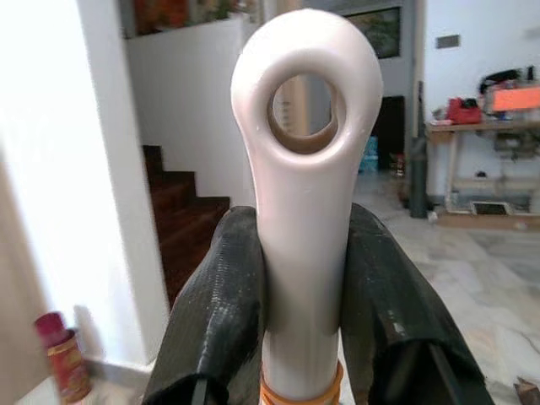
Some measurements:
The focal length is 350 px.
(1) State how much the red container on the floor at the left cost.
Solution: I can't tell its price from the photo.
(2) How far from the broom handle at x=302, y=210 is the surface at x=126, y=243? (Unit: inches) Just the number.
Solution: 40.1
(3) The broom handle at x=302, y=210 — depth? (Unit: inches) Just the number.
Solution: 2.6
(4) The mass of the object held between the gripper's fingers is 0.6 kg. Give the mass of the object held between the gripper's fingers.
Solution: 0.6 kg
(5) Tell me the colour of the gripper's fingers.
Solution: The gripper's fingers are black.
(6) Is the surface at x=91, y=98 at less than 20 in from the camera?
Solution: no
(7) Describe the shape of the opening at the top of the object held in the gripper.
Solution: The opening is a round hole.
